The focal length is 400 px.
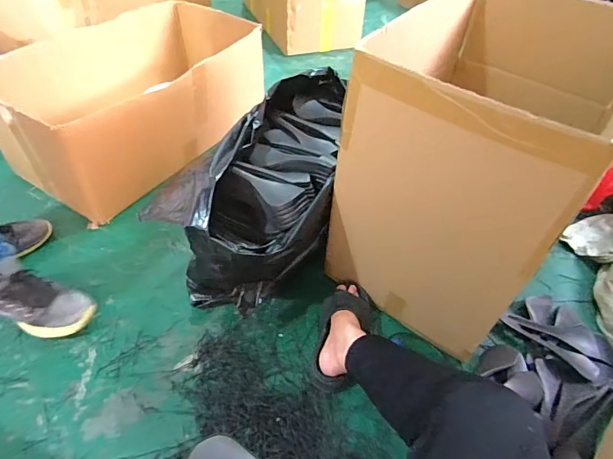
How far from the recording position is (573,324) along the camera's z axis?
94.6cm

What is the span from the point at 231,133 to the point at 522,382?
81.6cm

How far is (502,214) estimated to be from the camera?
641 millimetres

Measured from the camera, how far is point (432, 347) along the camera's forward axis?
89.0 centimetres

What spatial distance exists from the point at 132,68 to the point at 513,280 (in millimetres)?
1411

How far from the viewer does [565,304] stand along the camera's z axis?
39.54 inches

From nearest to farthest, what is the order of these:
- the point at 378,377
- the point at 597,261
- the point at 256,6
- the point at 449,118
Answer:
the point at 449,118 → the point at 378,377 → the point at 597,261 → the point at 256,6

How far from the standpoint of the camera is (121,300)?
983mm

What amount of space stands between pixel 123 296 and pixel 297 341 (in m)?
0.442

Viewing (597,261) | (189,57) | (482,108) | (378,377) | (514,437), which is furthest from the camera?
(189,57)

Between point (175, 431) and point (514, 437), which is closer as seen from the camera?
point (514, 437)

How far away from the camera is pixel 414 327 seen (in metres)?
0.933

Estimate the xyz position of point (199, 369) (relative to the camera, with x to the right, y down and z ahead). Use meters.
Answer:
(-0.230, 0.300, 0.875)

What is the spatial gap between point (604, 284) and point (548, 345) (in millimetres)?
271

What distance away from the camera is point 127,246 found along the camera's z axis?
3.534 ft

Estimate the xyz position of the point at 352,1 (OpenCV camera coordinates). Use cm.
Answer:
(21.7, -107.3, 183.1)

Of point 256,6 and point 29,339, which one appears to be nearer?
point 29,339

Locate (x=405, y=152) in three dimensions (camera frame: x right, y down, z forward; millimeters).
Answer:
(176, -137, 694)

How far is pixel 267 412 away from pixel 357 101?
62.6 cm

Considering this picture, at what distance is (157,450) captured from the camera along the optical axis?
2.529 feet

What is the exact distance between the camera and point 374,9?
236.1 cm

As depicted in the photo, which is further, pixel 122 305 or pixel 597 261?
pixel 597 261

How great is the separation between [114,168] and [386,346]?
2.766ft
